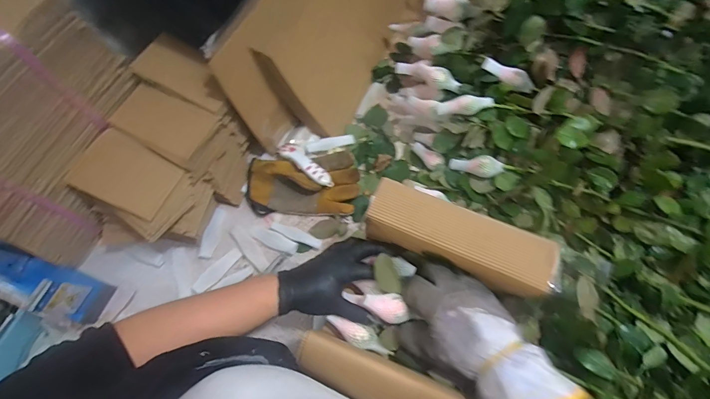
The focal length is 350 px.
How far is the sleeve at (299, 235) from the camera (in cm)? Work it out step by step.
Edge pixels: (271, 223), (321, 245)
Actual span ≈ 9.4 cm
Span in pixels = √((321 - 271)² + (245 - 223)²) = 55 px
Depth = focal length × actual span / span in pixels = 350 × 9.4 / 55 = 59.8 cm
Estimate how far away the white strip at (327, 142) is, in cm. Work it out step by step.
Edge pixels: (304, 148), (355, 139)
Actual span ≈ 9.6 cm
Span in pixels = √((355 - 304)² + (148 - 139)²) = 52 px
Depth = focal length × actual span / span in pixels = 350 × 9.6 / 52 = 64.6 cm
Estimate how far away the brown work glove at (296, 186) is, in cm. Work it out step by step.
Edge pixels: (247, 186), (359, 188)
Actual span ≈ 19.7 cm
Span in pixels = √((359 - 247)² + (188 - 186)²) = 112 px
Depth = focal length × actual span / span in pixels = 350 × 19.7 / 112 = 61.6 cm
